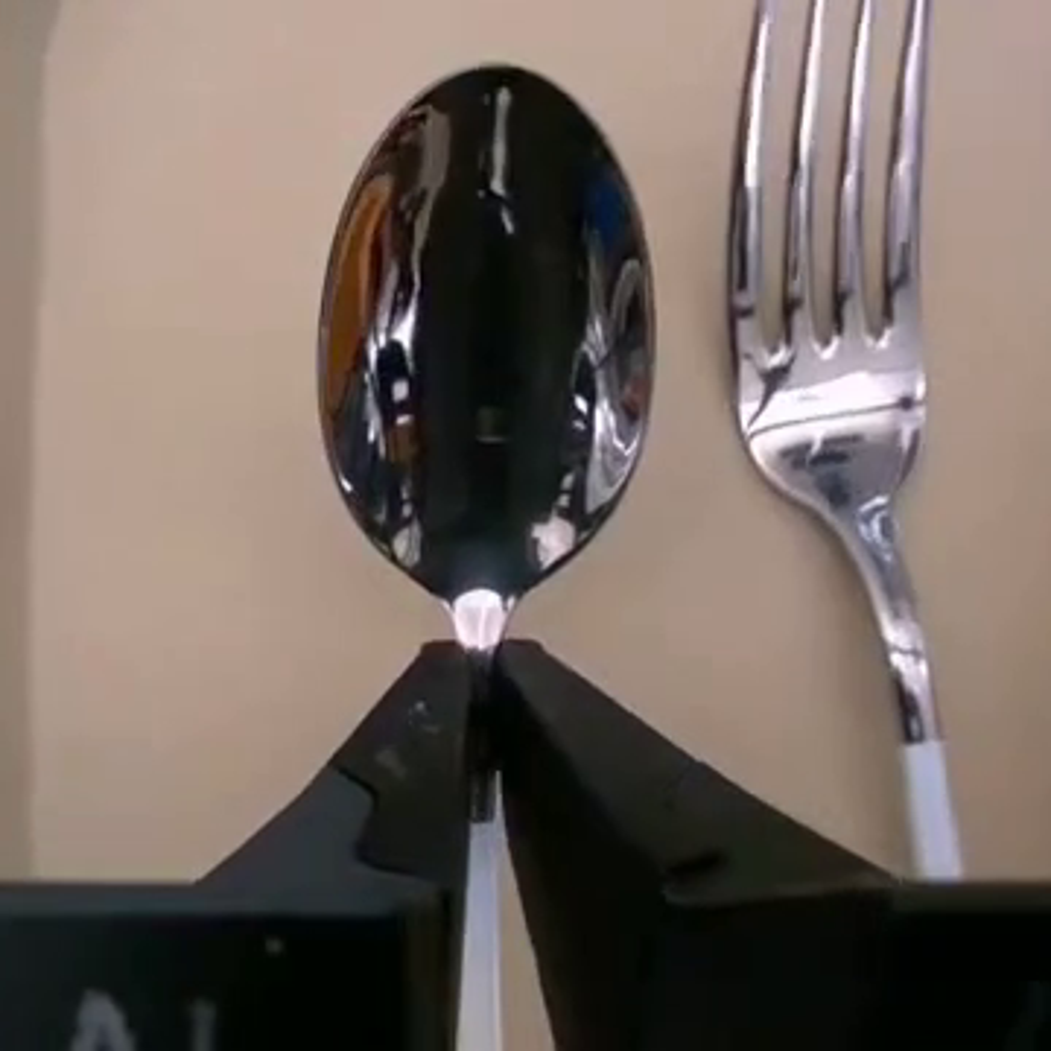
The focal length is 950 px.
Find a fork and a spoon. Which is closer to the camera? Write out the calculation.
Fork: pixel (830, 380), depth ≈ 15.4 cm
Spoon: pixel (486, 296), depth ≈ 10.1 cm
Comparison: 10.1 < 15.4
Answer: spoon
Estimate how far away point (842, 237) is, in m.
0.16
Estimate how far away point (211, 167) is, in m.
0.16
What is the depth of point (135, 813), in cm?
14.5
